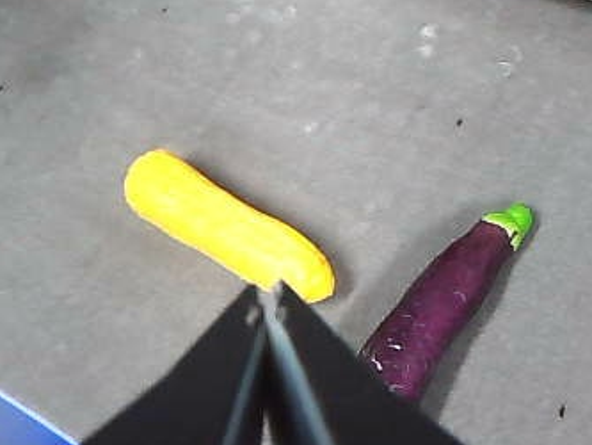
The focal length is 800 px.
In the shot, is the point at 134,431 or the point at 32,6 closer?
the point at 134,431

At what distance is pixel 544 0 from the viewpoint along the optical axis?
0.48 meters

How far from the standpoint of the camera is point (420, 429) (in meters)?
0.09

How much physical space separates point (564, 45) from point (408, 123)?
0.341 ft

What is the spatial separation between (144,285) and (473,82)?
0.728ft

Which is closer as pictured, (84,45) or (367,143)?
(367,143)

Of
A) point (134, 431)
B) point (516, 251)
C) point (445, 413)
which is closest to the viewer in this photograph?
point (134, 431)

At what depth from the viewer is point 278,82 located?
48.8cm

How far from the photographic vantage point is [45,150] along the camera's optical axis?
492 mm

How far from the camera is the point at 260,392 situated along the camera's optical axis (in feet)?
0.39

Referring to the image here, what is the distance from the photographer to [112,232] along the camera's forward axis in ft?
1.51

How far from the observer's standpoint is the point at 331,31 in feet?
1.64

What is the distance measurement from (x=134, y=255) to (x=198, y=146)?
0.08m

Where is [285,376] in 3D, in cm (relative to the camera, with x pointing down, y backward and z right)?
(2.0, -10.5, -0.1)

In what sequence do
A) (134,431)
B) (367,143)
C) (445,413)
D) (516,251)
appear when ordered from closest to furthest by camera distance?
1. (134,431)
2. (445,413)
3. (516,251)
4. (367,143)

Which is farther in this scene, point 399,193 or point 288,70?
point 288,70

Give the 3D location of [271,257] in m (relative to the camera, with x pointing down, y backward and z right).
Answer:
(0.017, -0.405, -0.013)

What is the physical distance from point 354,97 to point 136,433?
1.331ft

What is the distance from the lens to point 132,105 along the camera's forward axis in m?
0.50

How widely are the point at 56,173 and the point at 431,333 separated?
0.25 m

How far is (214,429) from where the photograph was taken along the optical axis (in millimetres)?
87

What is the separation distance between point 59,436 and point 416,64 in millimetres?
287

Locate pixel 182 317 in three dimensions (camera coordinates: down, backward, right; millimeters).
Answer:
(51, -432, -61)
